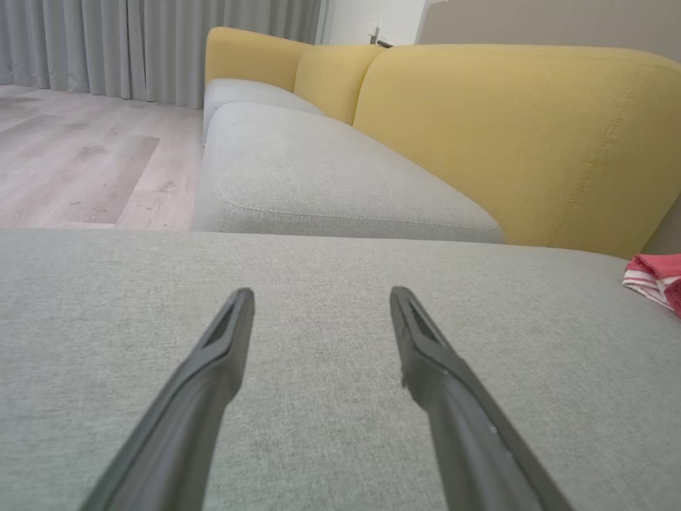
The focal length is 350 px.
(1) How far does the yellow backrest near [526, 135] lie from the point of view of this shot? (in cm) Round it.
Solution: 72
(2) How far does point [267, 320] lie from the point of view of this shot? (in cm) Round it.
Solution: 21
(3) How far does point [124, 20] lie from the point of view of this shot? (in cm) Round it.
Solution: 267
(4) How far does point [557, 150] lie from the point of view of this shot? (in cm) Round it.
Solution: 66
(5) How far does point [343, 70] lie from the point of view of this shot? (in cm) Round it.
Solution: 164
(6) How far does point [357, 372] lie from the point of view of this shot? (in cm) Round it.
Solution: 18
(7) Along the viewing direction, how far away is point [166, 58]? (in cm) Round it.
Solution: 289
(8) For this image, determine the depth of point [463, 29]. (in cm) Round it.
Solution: 137
